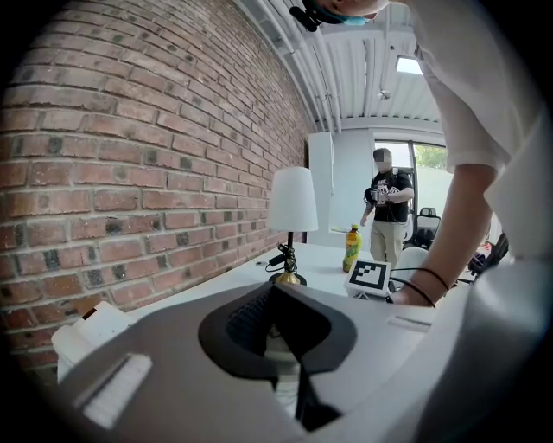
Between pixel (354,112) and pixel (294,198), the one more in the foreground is pixel (294,198).
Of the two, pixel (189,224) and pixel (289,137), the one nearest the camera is pixel (189,224).
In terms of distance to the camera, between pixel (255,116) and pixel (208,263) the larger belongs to pixel (255,116).
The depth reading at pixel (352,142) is 89.4 inches.
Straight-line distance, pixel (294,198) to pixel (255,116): 24.1 inches.
